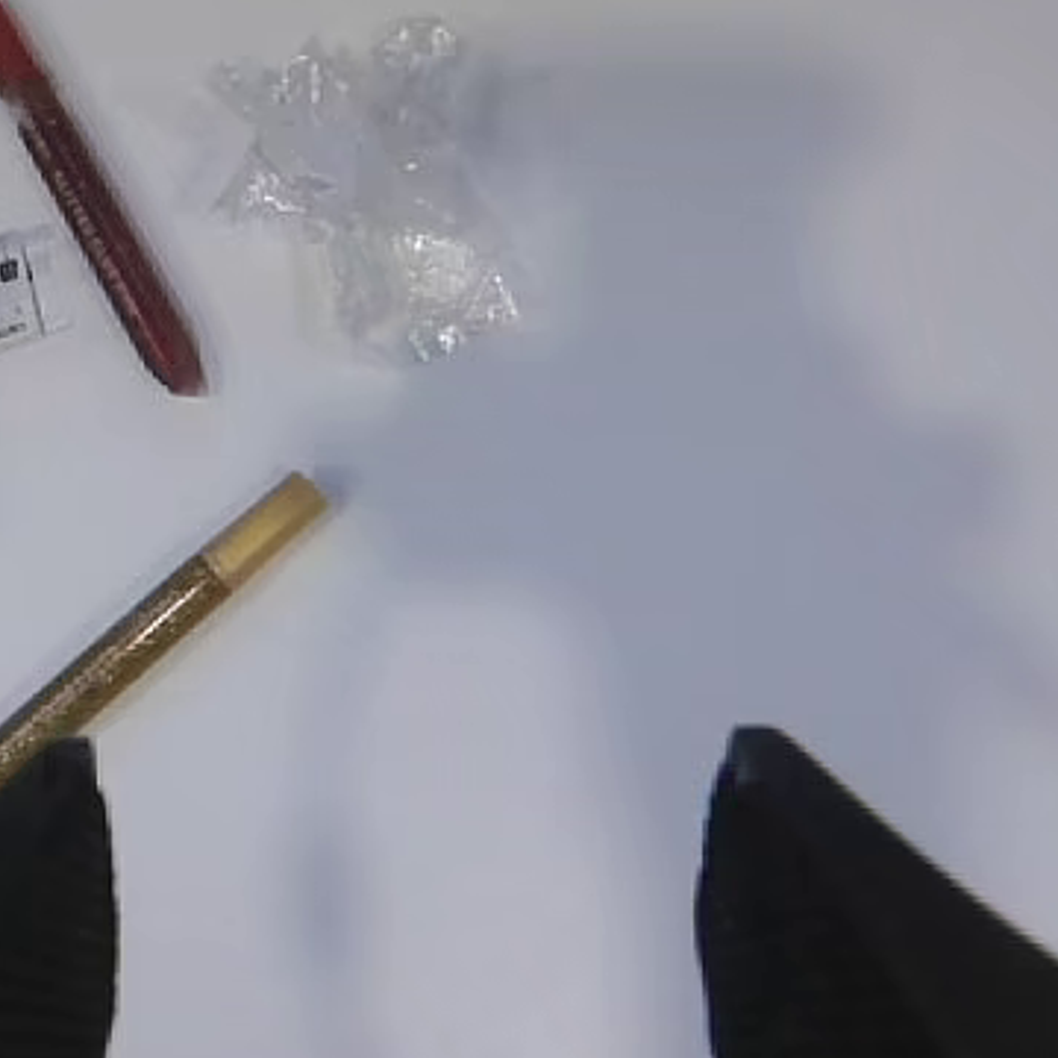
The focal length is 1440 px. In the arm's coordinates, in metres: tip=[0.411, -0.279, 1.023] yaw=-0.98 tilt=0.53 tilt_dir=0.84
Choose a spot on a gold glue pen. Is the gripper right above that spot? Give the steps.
Gold glue pen: pixel (121, 653)
Spot straight below the gripper: (520, 655)
Offset right in the image ≈ -0.099 m
Offset up in the image ≈ 0.001 m
Image right, in the arm's axes = (cos(yaw), sin(yaw)) = (cos(-0.98), sin(-0.98)) = (0.557, -0.830)
Image up, in the arm's axes = (-sin(yaw), cos(yaw)) = (0.830, 0.557)
Move = offset right · image right + offset up · image up = -0.099 · (0.557, -0.830) + 0.001 · (0.830, 0.557) = (-0.054, 0.083) m
Target = tip + move = (0.411, -0.279) + (-0.054, 0.083) = (0.357, -0.196) m
Distance to move = √((-0.054)² + 0.083²) = 0.099 m
Lined up (within 0.02 m)? 0.099 ≥ 0.02, so no
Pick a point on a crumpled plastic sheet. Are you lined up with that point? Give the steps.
Crumpled plastic sheet: pixel (365, 186)
Spot straight below the gripper: (520, 655)
Offset right in the image ≈ -0.039 m
Offset up in the image ≈ 0.123 m
Image right, in the arm's axes = (cos(yaw), sin(yaw)) = (cos(-0.98), sin(-0.98)) = (0.557, -0.830)
Image up, in the arm's axes = (-sin(yaw), cos(yaw)) = (0.830, 0.557)
Move = offset right · image right + offset up · image up = -0.039 · (0.557, -0.830) + 0.123 · (0.830, 0.557) = (0.080, 0.101) m
Target = tip + move = (0.411, -0.279) + (0.080, 0.101) = (0.491, -0.178) m
Distance to move = √(0.080² + 0.101²) = 0.129 m
Lined up (within 0.02 m)? 0.129 ≥ 0.02, so no
